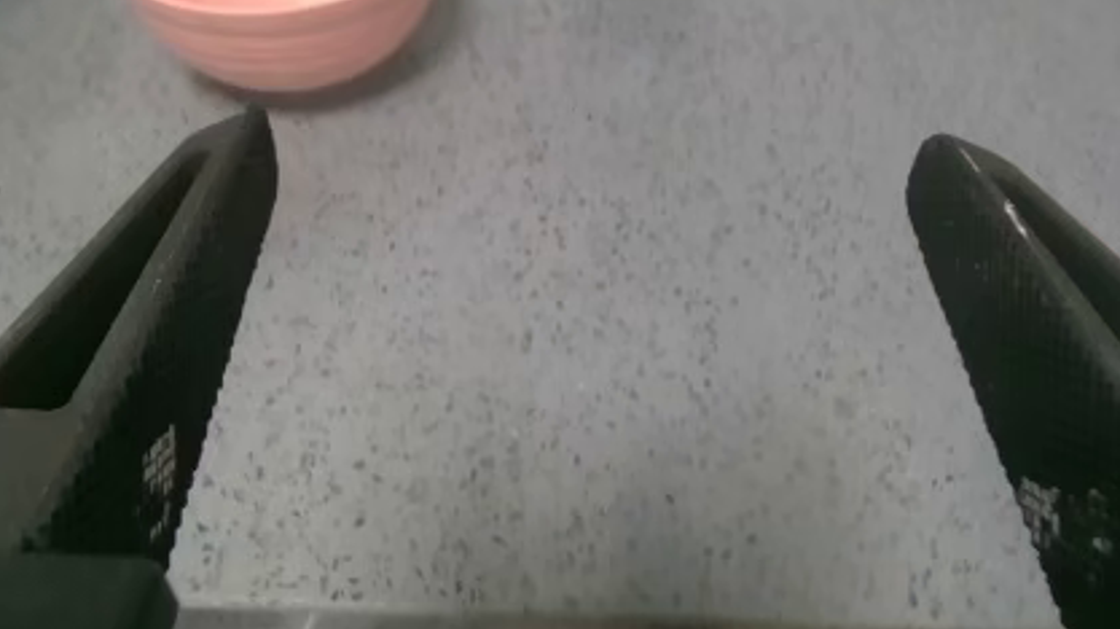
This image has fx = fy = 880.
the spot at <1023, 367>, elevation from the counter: 7 inches
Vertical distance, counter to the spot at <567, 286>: 0 inches
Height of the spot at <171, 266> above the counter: 8 inches
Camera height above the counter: 10 inches
